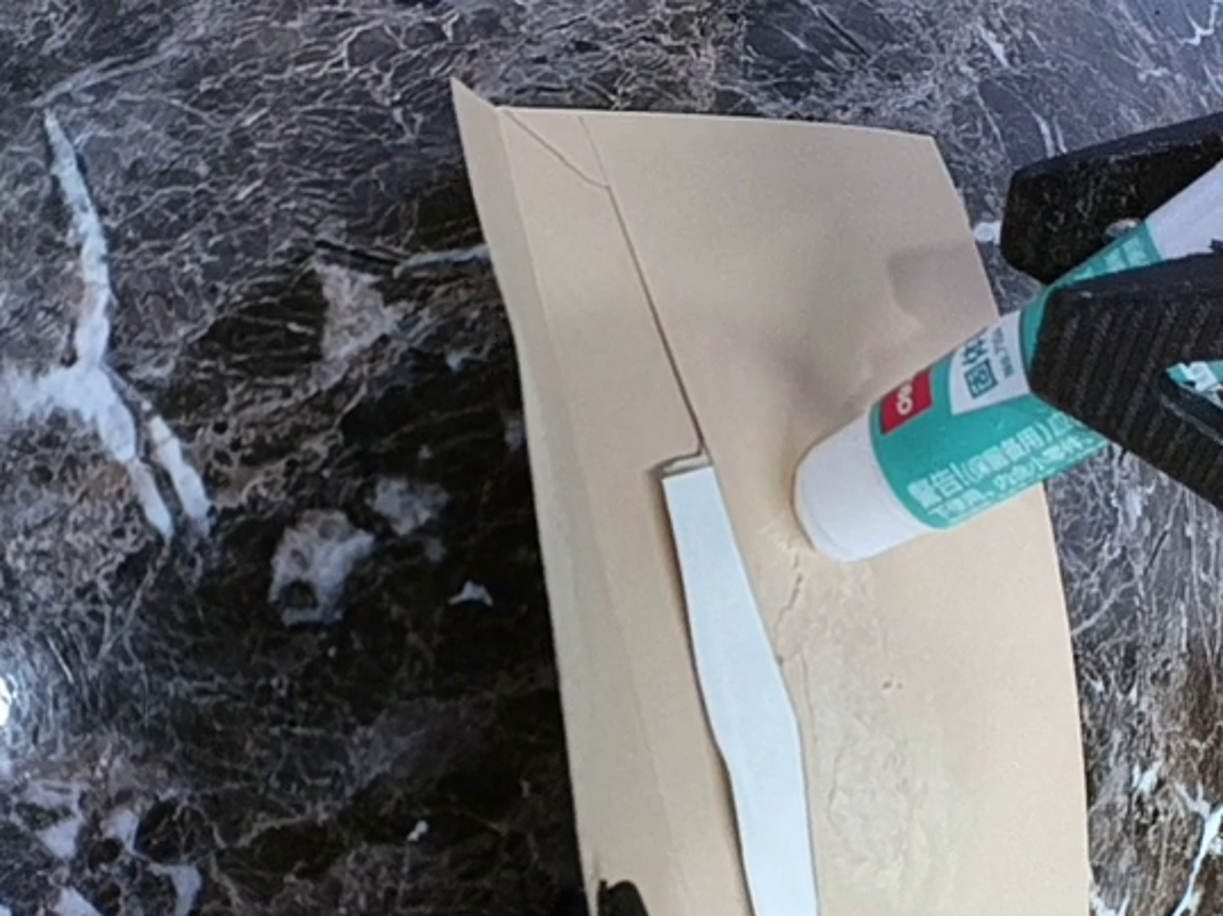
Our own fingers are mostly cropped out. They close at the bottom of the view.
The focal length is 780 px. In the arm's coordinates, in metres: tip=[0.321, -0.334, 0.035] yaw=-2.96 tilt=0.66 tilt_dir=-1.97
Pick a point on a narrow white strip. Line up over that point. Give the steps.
Narrow white strip: pixel (749, 748)
Where the gripper would land: (548, 870)
Gap right in the picture ≈ 0.033 m
Gap up in the picture ≈ 0.016 m
Picture right, in the arm's axes = (cos(yaw), sin(yaw)) = (cos(-2.96), sin(-2.96)) = (-0.984, -0.181)
Picture up, in the arm's axes = (-sin(yaw), cos(yaw)) = (0.181, -0.984)
Move = gap right * picture right + gap up * picture up = 0.033 * (-0.984, -0.181) + 0.016 * (0.181, -0.984) = (-0.030, -0.022) m
New position = tip + move = (0.321, -0.334) + (-0.030, -0.022) = (0.291, -0.356) m
Length of the move = sqrt((-0.030)^2 + (-0.022)^2) = 0.037 m
Already lined up (within 0.02 m)? 0.037 >= 0.02, so no
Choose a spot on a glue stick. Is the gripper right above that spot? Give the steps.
Glue stick: pixel (964, 419)
Where the gripper would land: (548, 870)
Gap right in the picture ≈ 0.045 m
Gap up in the picture ≈ 0.064 m
Picture right, in the arm's axes = (cos(yaw), sin(yaw)) = (cos(-2.96), sin(-2.96)) = (-0.984, -0.181)
Picture up, in the arm's axes = (-sin(yaw), cos(yaw)) = (0.181, -0.984)
Move = gap right * picture right + gap up * picture up = 0.045 * (-0.984, -0.181) + 0.064 * (0.181, -0.984) = (-0.033, -0.071) m
New position = tip + move = (0.321, -0.334) + (-0.033, -0.071) = (0.288, -0.405) m
Length of the move = sqrt((-0.033)^2 + (-0.071)^2) = 0.078 m
Lined up (within 0.02 m)? 0.078 >= 0.02, so no
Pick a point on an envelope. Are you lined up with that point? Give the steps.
Envelope: pixel (783, 251)
Where the gripper would land: (548, 870)
Gap right in the picture ≈ 0.045 m
Gap up in the picture ≈ 0.103 m
Picture right, in the arm's axes = (cos(yaw), sin(yaw)) = (cos(-2.96), sin(-2.96)) = (-0.984, -0.181)
Picture up, in the arm's axes = (-sin(yaw), cos(yaw)) = (0.181, -0.984)
Move = gap right * picture right + gap up * picture up = 0.045 * (-0.984, -0.181) + 0.103 * (0.181, -0.984) = (-0.026, -0.109) m
New position = tip + move = (0.321, -0.334) + (-0.026, -0.109) = (0.295, -0.443) m
Length of the move = sqrt((-0.026)^2 + (-0.109)^2) = 0.112 m
Lined up (within 0.02 m)? 0.112 >= 0.02, so no
